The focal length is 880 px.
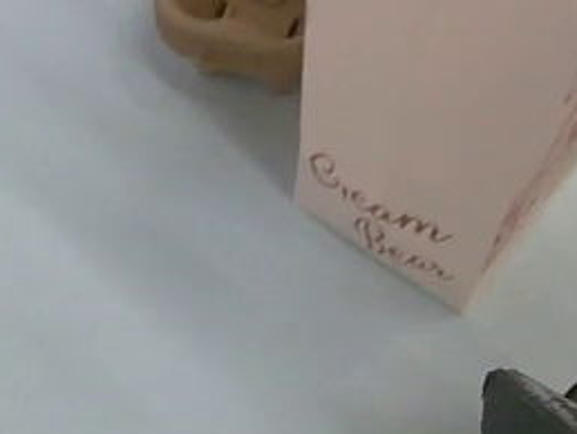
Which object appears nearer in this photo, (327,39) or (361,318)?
(327,39)

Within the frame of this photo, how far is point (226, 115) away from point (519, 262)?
0.185 m

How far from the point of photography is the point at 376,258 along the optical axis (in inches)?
18.33

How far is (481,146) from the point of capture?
35.3 centimetres

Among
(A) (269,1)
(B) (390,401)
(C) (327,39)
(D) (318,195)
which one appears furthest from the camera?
(A) (269,1)

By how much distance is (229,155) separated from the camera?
19.78 inches

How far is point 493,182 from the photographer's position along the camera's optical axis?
36.5cm

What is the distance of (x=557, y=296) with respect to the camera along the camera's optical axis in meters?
0.467

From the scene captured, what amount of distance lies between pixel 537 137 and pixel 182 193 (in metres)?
0.218

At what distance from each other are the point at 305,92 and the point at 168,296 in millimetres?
129

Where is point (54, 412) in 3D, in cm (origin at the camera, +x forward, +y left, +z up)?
(41.8, 11.5, -9.6)

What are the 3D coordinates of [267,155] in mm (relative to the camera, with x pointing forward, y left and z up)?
(504, 13, 34)

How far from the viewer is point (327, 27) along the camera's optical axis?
1.198 ft

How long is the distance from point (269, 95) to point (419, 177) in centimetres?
16.1

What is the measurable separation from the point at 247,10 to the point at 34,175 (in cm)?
15.9

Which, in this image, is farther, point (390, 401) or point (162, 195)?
point (162, 195)

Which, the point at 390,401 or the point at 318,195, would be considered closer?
the point at 390,401

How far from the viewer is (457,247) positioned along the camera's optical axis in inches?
16.30

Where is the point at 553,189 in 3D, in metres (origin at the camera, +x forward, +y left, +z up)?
(0.481, -0.142, 0.014)

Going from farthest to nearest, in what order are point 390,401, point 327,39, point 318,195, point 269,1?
point 269,1, point 318,195, point 390,401, point 327,39

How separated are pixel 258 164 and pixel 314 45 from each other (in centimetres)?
13.1

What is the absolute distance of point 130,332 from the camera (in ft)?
1.454

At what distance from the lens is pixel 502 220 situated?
1.244ft
